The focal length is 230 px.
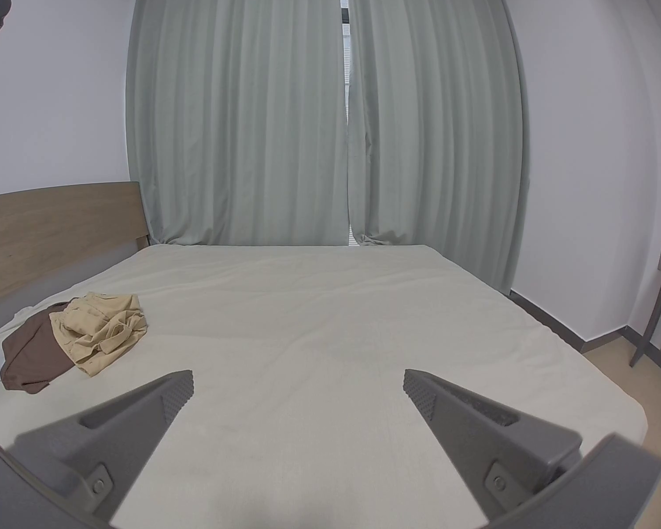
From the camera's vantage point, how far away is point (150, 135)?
1.113 meters

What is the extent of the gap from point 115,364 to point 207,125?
140.6cm

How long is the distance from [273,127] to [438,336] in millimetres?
1338

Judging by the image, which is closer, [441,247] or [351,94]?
[351,94]

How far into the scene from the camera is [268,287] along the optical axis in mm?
838

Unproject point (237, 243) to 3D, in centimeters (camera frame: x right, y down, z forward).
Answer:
(-62.1, -14.2, 144.0)

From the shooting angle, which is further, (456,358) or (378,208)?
(378,208)

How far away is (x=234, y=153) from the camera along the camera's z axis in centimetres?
124.6

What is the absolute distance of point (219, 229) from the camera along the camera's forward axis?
1410mm

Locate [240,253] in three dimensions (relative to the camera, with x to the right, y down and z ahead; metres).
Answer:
(-0.519, -0.066, 1.257)

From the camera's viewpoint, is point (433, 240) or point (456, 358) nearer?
point (456, 358)

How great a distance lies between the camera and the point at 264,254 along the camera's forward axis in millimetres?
1235

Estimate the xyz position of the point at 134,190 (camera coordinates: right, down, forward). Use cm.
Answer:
(-130.7, -50.4, 115.4)

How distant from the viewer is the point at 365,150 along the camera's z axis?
50.63 inches

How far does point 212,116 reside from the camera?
3.688 ft

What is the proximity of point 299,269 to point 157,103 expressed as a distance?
1.446m

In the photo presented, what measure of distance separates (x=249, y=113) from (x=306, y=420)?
150.8 centimetres

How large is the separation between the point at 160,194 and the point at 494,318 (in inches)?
74.96

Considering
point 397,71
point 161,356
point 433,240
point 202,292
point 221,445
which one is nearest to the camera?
point 221,445

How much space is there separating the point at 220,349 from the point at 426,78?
176.5 centimetres

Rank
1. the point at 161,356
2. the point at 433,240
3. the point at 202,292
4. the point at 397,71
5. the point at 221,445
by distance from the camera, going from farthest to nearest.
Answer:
1. the point at 433,240
2. the point at 397,71
3. the point at 202,292
4. the point at 161,356
5. the point at 221,445

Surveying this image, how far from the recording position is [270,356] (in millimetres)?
488

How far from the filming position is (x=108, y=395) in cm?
29.3
